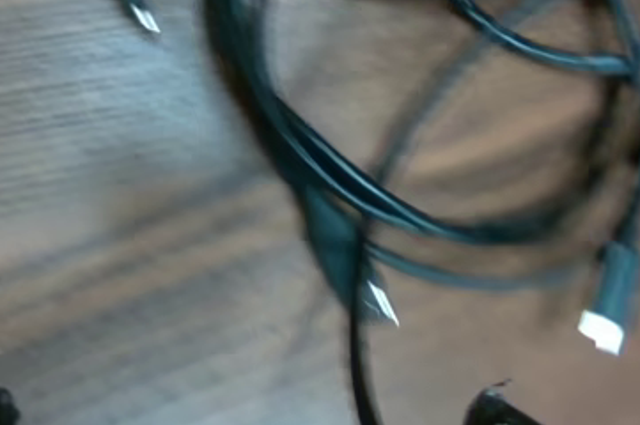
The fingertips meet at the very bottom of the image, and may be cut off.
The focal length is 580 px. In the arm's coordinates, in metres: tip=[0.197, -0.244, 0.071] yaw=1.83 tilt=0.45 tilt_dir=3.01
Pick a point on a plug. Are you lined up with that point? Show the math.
Plug: pixel (605, 323)
Where the gripper would land: (198, 320)
Gap right in the picture ~ 0.133 m
Gap up in the picture ~ -0.003 m
Picture right, in the arm's axes = (cos(yaw), sin(yaw)) = (cos(1.83), sin(1.83)) = (-0.256, 0.967)
Picture up, in the arm's axes = (-sin(yaw), cos(yaw)) = (-0.967, -0.256)
Move = gap right * picture right + gap up * picture up = 0.133 * (-0.256, 0.967) + (-0.003) * (-0.967, -0.256) = (-0.031, 0.129) m
New position = tip + move = (0.197, -0.244) + (-0.031, 0.129) = (0.166, -0.115) m
Distance to move = sqrt((-0.031)**2 + 0.129**2) = 0.133 m
Lined up (within 0.02 m)? 0.133 >= 0.02, so no
